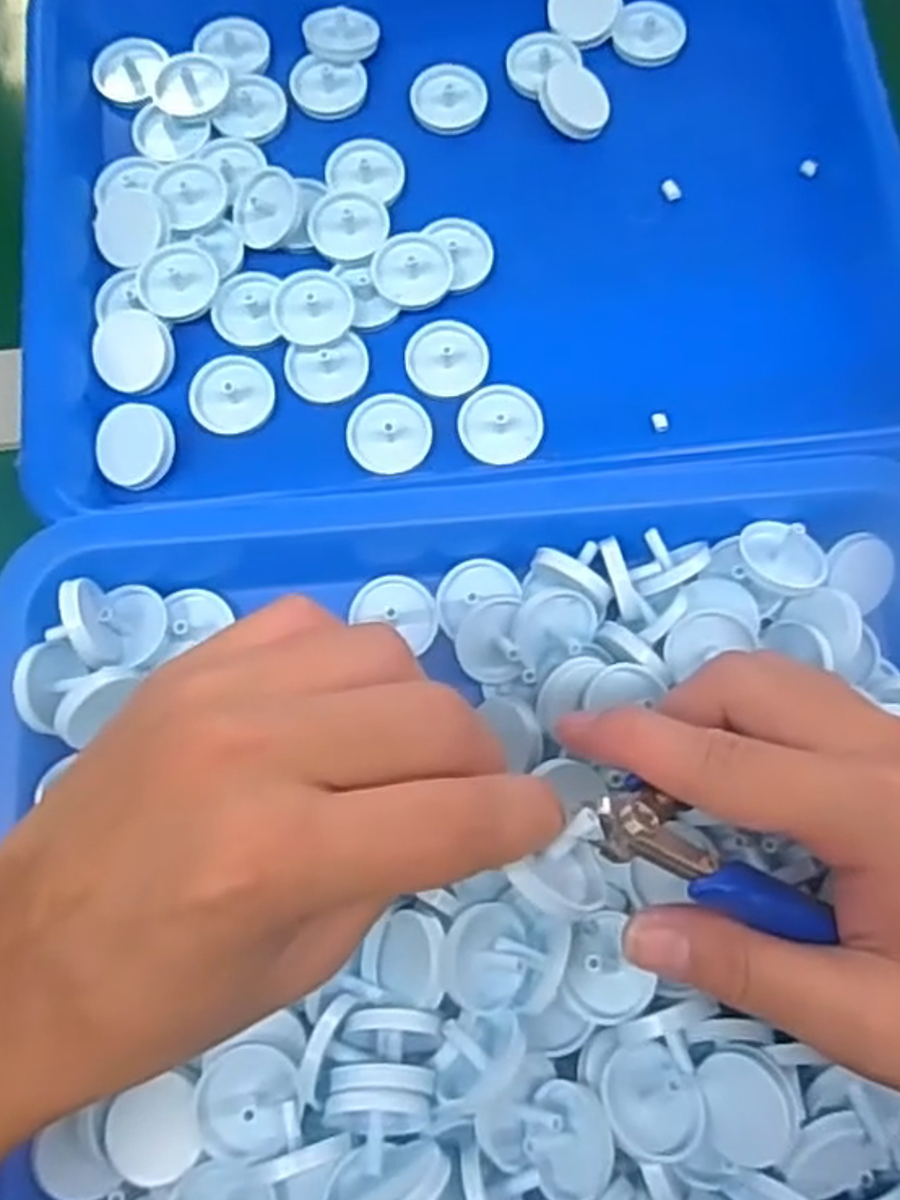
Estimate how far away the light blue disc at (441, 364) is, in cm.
37.8
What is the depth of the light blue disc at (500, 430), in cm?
37.0
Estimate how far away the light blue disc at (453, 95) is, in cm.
41.0
